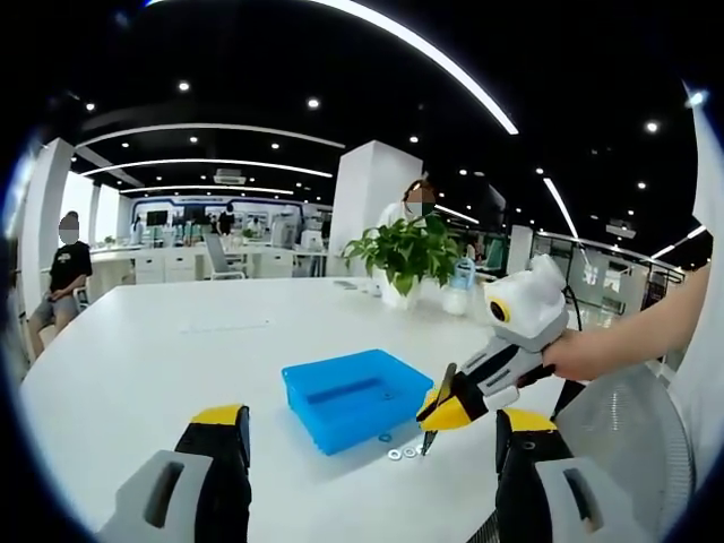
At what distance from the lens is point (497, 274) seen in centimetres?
195.9

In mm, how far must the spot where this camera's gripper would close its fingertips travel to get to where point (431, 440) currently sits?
150

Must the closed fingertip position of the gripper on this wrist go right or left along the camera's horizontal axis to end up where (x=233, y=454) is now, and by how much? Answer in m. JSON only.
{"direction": "left", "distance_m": 0.053}

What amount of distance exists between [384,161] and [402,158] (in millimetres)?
327

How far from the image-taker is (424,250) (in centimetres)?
72.5

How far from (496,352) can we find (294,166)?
17.520 feet

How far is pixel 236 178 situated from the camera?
14.147 feet

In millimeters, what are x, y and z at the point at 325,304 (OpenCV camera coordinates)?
(-164, 33, 770)

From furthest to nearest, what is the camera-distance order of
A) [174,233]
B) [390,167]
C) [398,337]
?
[174,233], [390,167], [398,337]

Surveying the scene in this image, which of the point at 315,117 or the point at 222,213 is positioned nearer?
the point at 315,117

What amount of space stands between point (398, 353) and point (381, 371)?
125 millimetres

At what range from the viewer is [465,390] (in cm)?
20.4

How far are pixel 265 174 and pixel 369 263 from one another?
514.7cm

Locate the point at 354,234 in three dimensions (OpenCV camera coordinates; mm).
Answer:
(-289, -834, 3236)

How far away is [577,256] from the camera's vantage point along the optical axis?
4124 mm

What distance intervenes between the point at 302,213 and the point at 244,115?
2.906 meters

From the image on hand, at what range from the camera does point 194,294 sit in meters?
0.674

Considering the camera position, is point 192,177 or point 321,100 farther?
point 192,177

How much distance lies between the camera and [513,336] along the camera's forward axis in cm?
20.4

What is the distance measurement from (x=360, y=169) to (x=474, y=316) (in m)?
3.036

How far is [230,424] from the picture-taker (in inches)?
2.96

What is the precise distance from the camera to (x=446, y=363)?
0.468m

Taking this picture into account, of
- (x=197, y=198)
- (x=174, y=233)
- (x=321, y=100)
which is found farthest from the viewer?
(x=197, y=198)

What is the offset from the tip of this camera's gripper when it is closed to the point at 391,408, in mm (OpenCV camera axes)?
(16, 74, 140)

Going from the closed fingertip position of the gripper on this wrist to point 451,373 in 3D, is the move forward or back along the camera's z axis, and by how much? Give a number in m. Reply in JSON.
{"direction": "forward", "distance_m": 0.110}

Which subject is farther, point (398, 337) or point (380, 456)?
point (398, 337)

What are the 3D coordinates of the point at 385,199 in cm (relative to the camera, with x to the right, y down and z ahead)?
(13.6, -134.0, 317.8)
